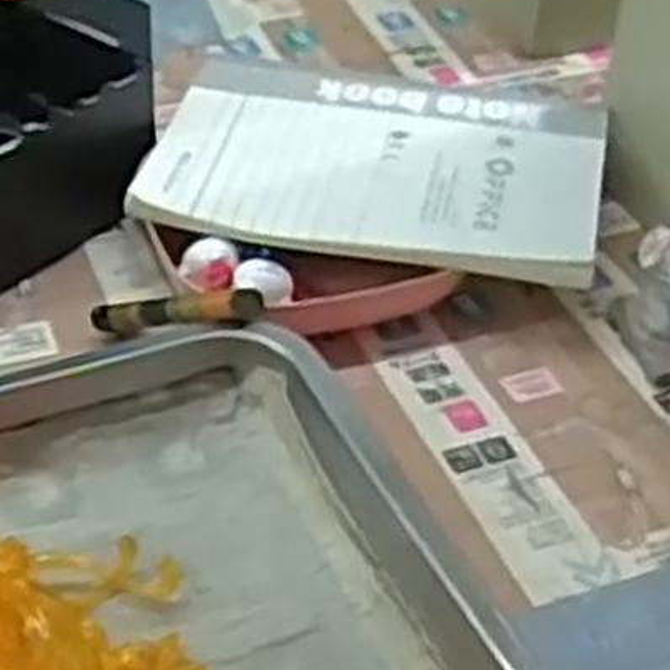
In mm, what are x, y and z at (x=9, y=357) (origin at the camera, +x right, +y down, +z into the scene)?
(-134, 9, 526)

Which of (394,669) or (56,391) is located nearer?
(394,669)

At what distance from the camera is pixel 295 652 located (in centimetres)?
42.1

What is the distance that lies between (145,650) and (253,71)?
1.071 ft

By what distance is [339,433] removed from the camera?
1.493 feet

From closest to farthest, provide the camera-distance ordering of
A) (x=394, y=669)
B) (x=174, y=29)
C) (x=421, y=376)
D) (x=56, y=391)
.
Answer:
(x=394, y=669) < (x=56, y=391) < (x=421, y=376) < (x=174, y=29)

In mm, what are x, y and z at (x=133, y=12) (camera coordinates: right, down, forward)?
(-92, -146, 592)

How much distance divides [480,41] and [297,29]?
102 mm

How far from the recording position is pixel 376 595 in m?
0.430

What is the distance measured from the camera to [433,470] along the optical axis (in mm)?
491

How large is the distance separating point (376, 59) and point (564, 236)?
22.6 centimetres

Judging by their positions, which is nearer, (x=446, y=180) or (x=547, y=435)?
(x=547, y=435)

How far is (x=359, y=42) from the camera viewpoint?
0.727 m

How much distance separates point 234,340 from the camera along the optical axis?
496mm

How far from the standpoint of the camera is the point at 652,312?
0.537 metres

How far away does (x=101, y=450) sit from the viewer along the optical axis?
478 millimetres

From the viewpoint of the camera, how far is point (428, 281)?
54.6cm

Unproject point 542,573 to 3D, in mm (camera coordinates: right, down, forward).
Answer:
(73, 84, 455)

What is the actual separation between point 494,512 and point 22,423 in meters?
0.176

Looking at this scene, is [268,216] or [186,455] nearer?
[186,455]

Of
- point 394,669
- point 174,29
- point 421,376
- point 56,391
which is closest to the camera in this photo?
point 394,669

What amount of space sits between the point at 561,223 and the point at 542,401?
0.257 feet

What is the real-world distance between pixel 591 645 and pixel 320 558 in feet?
0.315
